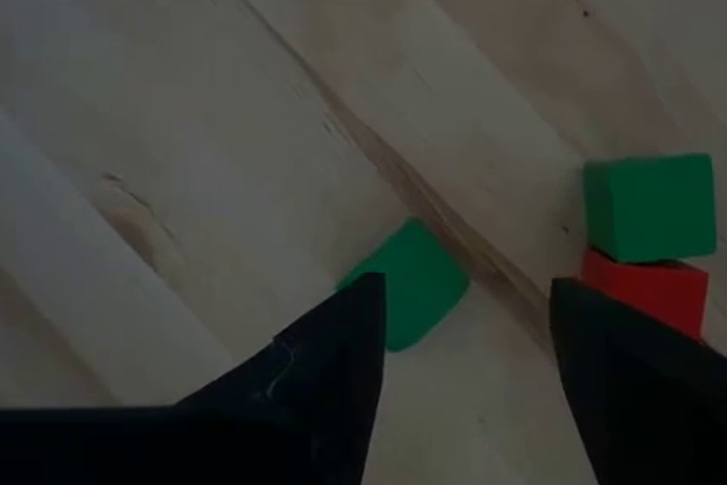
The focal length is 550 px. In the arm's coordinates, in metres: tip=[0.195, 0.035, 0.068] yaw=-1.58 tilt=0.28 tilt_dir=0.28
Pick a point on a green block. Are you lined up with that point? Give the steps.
Green block: at (410, 281)
Spot straight below the gripper: (472, 232)
Gap right in the image ≈ -0.020 m
Gap up in the image ≈ -0.013 m
Image right, in the arm's axes = (cos(yaw), sin(yaw)) = (cos(-1.58), sin(-1.58)) = (-0.009, -1.000)
Image up, in the arm's axes = (-sin(yaw), cos(yaw)) = (1.000, -0.009)
Move = gap right × image right + gap up × image up = -0.020 × (-0.009, -1.000) + (-0.013) × (1.000, -0.009) = (-0.013, 0.020) m
Target = tip + move = (0.195, 0.035) + (-0.013, 0.020) = (0.182, 0.055) m
Length of the move = √((-0.013)² + 0.020²) = 0.024 m
Lined up (within 0.02 m)? 0.024 ≥ 0.02, so no
